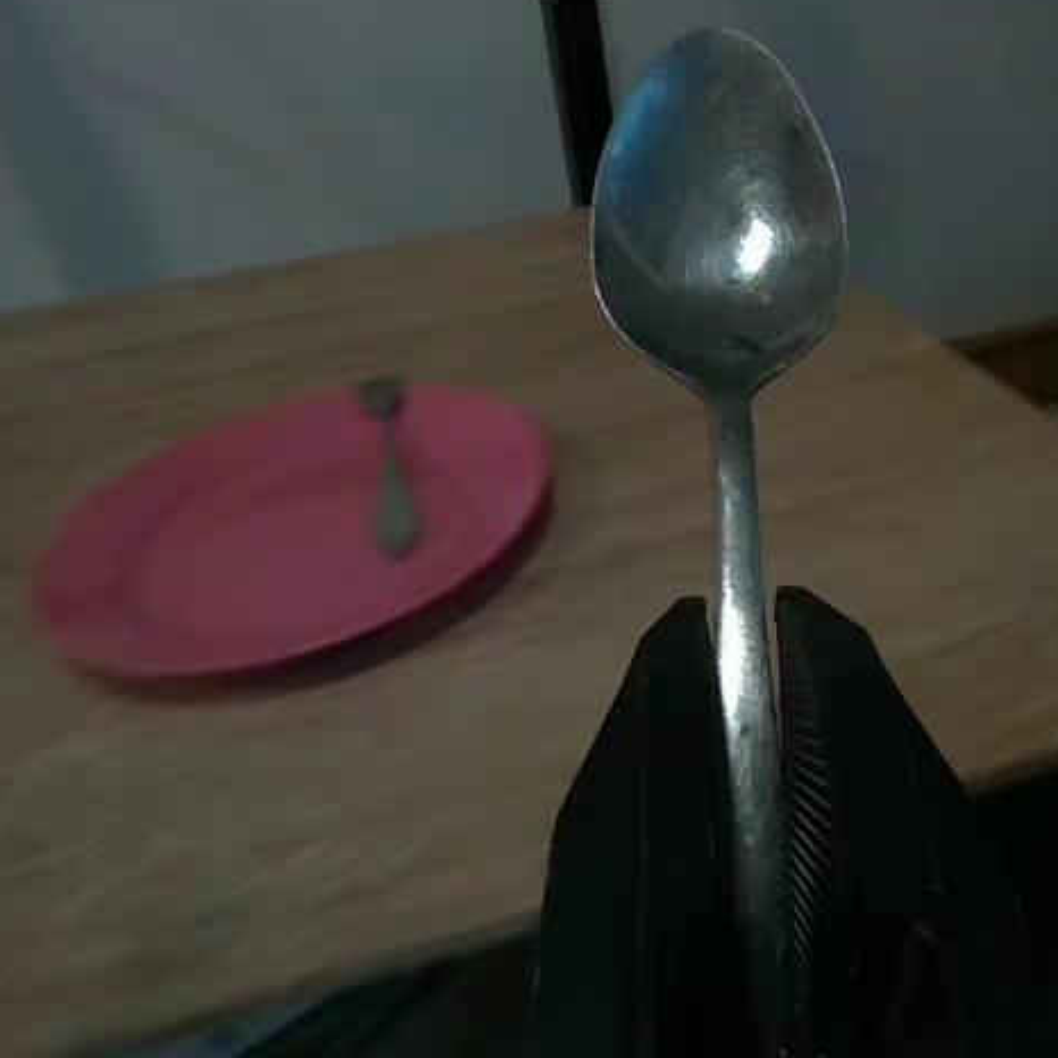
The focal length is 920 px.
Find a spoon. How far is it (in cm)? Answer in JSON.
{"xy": [718, 228], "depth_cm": 12.5}
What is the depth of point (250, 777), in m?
0.253
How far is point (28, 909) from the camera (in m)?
0.224
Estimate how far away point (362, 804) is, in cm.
24.0
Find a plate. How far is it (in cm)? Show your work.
Pixel: (225, 557)
Edges: (38, 609), (545, 450)
Apparent size = √((545 − 38)² + (609 − 450)²) = 531 px
Real size ≈ 19.0 cm
Distance = focal length × real size / apparent size = 920 × 19.0 / 531 = 32.9 cm
